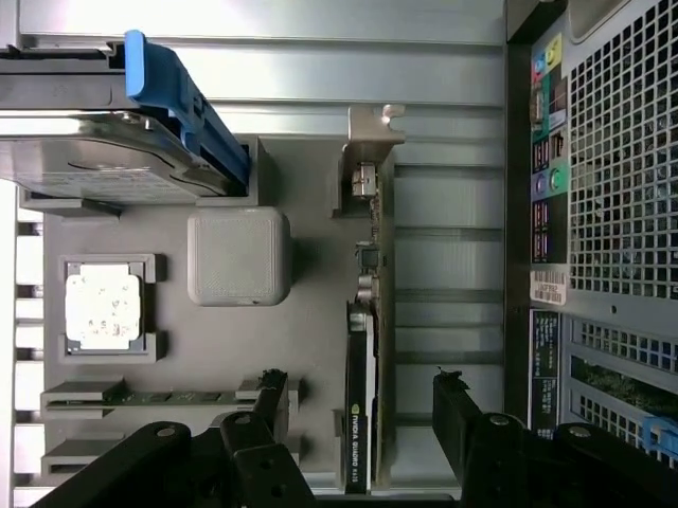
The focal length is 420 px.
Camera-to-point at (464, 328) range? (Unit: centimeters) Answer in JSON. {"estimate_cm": 27.0}
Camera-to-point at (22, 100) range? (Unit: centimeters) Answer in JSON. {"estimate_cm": 11.1}
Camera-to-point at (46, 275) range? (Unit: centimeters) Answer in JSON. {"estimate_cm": 25.8}
